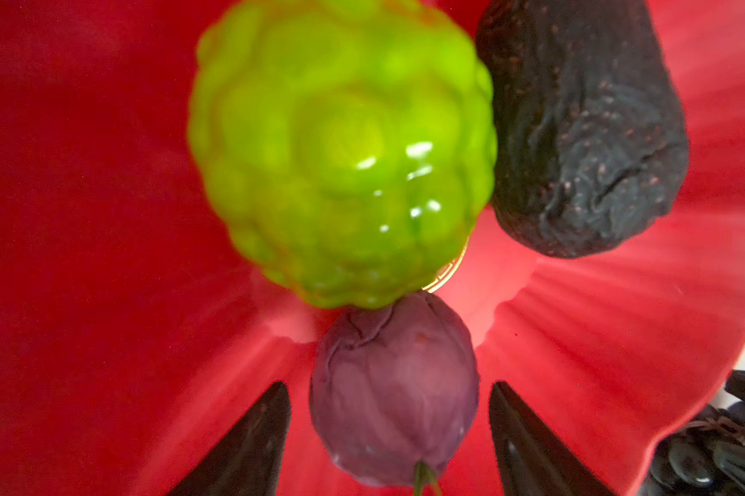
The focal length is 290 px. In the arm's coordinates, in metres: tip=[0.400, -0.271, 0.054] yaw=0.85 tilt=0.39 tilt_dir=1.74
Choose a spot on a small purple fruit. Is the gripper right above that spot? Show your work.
Small purple fruit: pixel (393, 394)
Where the gripper would land: (387, 400)
Gap right in the picture ≈ -0.001 m
Gap up in the picture ≈ 0.011 m
Picture right, in the arm's axes = (cos(yaw), sin(yaw)) = (cos(0.85), sin(0.85)) = (0.660, 0.751)
Picture up, in the arm's axes = (-sin(yaw), cos(yaw)) = (-0.751, 0.660)
Move = gap right · picture right + gap up · picture up = -0.001 · (0.660, 0.751) + 0.011 · (-0.751, 0.660) = (-0.009, 0.007) m
New position = tip + move = (0.400, -0.271) + (-0.009, 0.007) = (0.391, -0.264) m
Distance to move = √((-0.009)² + 0.007²) = 0.011 m
Lined up (within 0.02 m)? 0.011 < 0.02, so yes
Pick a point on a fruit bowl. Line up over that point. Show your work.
Fruit bowl: pixel (137, 334)
Where the gripper would land: (387, 400)
Gap right in the picture ≈ -0.074 m
Gap up in the picture ≈ 0.023 m
Picture right, in the arm's axes = (cos(yaw), sin(yaw)) = (cos(0.85), sin(0.85)) = (0.660, 0.751)
Picture up, in the arm's axes = (-sin(yaw), cos(yaw)) = (-0.751, 0.660)
Move = gap right · picture right + gap up · picture up = -0.074 · (0.660, 0.751) + 0.023 · (-0.751, 0.660) = (-0.066, -0.040) m
New position = tip + move = (0.400, -0.271) + (-0.066, -0.040) = (0.334, -0.311) m
Distance to move = √((-0.066)² + (-0.040)²) = 0.077 m
Lined up already (within 0.02 m)? 0.077 ≥ 0.02, so no
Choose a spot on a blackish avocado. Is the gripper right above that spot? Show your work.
Blackish avocado: pixel (591, 166)
Where the gripper would land: (387, 400)
Gap right in the picture ≈ 0.052 m
Gap up in the picture ≈ 0.070 m
Picture right, in the arm's axes = (cos(yaw), sin(yaw)) = (cos(0.85), sin(0.85)) = (0.660, 0.751)
Picture up, in the arm's axes = (-sin(yaw), cos(yaw)) = (-0.751, 0.660)
Move = gap right · picture right + gap up · picture up = 0.052 · (0.660, 0.751) + 0.070 · (-0.751, 0.660) = (-0.018, 0.085) m
New position = tip + move = (0.400, -0.271) + (-0.018, 0.085) = (0.382, -0.186) m
Distance to move = √((-0.018)² + 0.085²) = 0.087 m
Lined up (within 0.02 m)? 0.087 ≥ 0.02, so no
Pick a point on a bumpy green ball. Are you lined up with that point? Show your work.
Bumpy green ball: pixel (341, 133)
Where the gripper would land: (387, 400)
Gap right in the picture ≈ -0.017 m
Gap up in the picture ≈ 0.073 m
Picture right, in the arm's axes = (cos(yaw), sin(yaw)) = (cos(0.85), sin(0.85)) = (0.660, 0.751)
Picture up, in the arm's axes = (-sin(yaw), cos(yaw)) = (-0.751, 0.660)
Move = gap right · picture right + gap up · picture up = -0.017 · (0.660, 0.751) + 0.073 · (-0.751, 0.660) = (-0.066, 0.035) m
New position = tip + move = (0.400, -0.271) + (-0.066, 0.035) = (0.334, -0.236) m
Distance to move = √((-0.066)² + 0.035²) = 0.075 m
Lined up (within 0.02 m)? 0.075 ≥ 0.02, so no
